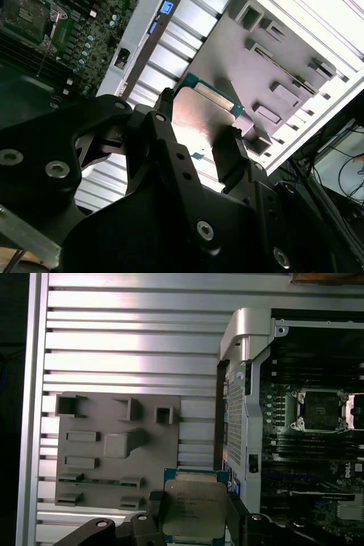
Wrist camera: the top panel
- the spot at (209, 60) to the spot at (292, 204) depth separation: 27.1cm.
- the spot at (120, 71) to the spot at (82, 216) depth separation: 15.2cm.
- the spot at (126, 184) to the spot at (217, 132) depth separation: 38.6cm.
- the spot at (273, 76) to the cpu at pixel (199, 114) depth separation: 24.4cm.
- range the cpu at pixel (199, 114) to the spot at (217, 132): 1.9cm.
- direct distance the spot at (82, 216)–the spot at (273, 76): 39.3cm.
